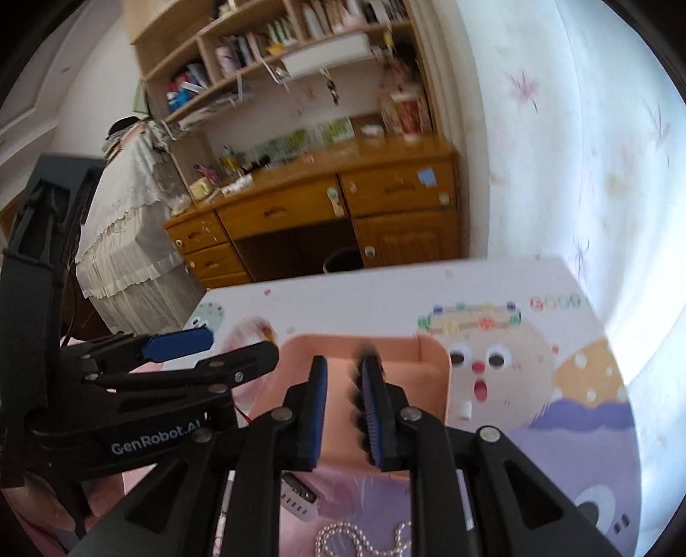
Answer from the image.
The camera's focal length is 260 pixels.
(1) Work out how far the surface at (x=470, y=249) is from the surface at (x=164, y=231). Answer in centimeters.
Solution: Straight-line distance, the surface at (x=470, y=249) to the surface at (x=164, y=231): 130.9cm.
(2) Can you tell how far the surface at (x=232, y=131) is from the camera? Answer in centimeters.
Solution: From the lens, the surface at (x=232, y=131) is about 110.6cm away.
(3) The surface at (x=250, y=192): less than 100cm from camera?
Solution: yes
